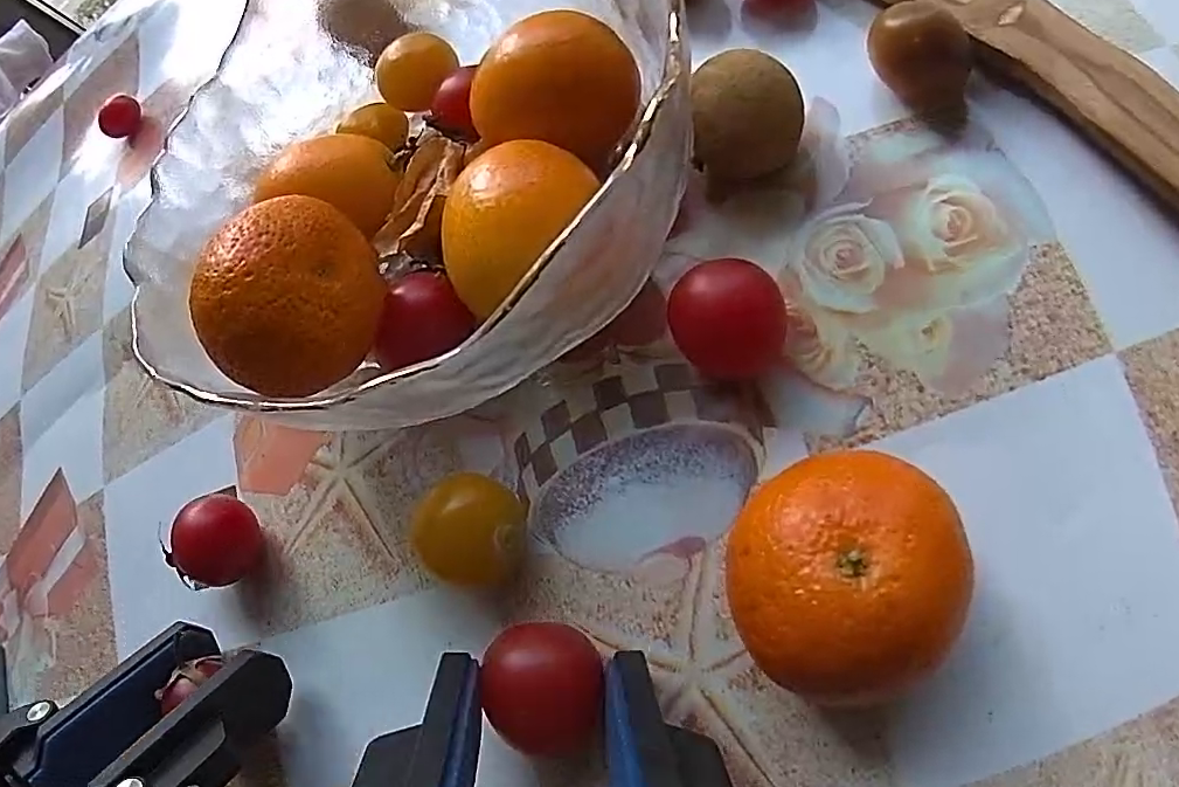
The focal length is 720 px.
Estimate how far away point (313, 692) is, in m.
0.158
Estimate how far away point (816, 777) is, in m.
0.113
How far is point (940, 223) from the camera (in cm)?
11.8
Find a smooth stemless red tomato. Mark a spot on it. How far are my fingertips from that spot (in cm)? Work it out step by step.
Where the fingertips would meet: pixel (543, 694), depth ≈ 12.9 cm
Smooth stemless red tomato: pixel (542, 687), depth ≈ 11.6 cm
Forward = object depth − fingertip depth = 11.6 − 12.9 = -1.3 cm
Right of the fingertips ≈ 0.0 cm
Down from the fingertips ≈ -0.5 cm
Total distance = √(forward² + right² + down²) = √((-1.3)² + 0.0² + (-0.5)²) = 1.4 cm
